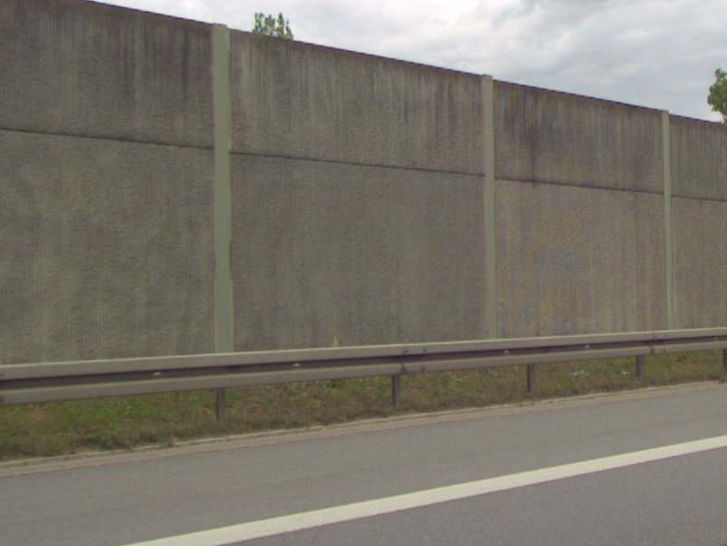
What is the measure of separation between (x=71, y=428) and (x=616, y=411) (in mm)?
5306

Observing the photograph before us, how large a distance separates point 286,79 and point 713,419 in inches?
248

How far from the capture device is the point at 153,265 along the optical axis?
10.2 metres

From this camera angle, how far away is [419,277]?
12.0 metres

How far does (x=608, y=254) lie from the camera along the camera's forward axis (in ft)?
45.7

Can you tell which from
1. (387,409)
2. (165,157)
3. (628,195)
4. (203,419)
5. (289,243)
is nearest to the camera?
(203,419)

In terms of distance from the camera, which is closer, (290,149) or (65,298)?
(65,298)

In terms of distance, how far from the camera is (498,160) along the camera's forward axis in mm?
12809

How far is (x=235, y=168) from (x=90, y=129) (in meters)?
1.60

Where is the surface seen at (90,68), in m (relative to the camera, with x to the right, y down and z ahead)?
(-2.81, -2.06, 9.91)

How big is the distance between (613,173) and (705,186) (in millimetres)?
2393

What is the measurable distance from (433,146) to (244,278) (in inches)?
128

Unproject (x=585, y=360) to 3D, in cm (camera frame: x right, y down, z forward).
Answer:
(322, 123, 1257)

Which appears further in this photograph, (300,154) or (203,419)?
(300,154)

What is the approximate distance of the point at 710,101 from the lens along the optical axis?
44.2m

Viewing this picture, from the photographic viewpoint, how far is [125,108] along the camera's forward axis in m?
10.1

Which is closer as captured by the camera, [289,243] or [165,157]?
[165,157]

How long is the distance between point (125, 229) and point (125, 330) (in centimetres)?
105

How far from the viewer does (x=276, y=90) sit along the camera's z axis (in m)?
11.0

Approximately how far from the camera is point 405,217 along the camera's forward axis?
11923 millimetres

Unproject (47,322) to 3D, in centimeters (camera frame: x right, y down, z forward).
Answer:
(-315, 48, 962)

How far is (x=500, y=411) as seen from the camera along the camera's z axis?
9.58m

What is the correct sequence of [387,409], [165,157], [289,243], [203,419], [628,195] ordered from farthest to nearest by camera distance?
[628,195], [289,243], [165,157], [387,409], [203,419]
